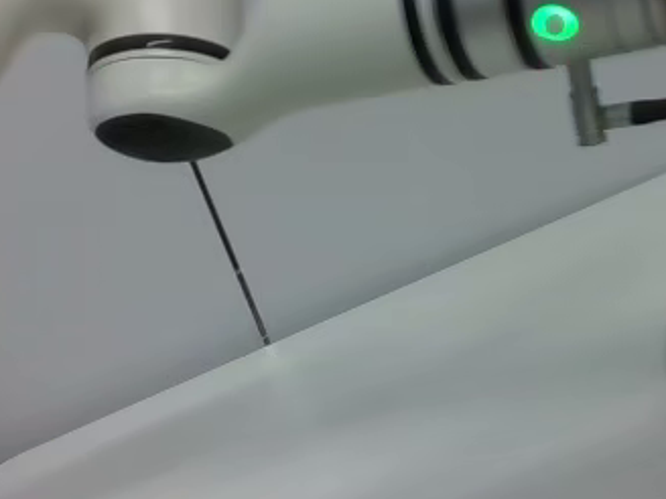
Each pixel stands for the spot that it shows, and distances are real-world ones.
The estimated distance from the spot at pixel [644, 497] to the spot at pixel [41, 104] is 0.48 metres.
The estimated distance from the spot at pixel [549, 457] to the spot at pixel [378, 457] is 0.10 metres.
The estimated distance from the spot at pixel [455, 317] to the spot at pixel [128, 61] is 0.35 metres.
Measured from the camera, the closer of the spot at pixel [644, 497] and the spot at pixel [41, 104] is the spot at pixel [644, 497].
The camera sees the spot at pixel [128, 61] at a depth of 0.47 metres.
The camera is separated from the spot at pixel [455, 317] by 0.77 metres.
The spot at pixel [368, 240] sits 0.86 metres from the camera.
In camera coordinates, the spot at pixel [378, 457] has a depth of 0.62 metres.
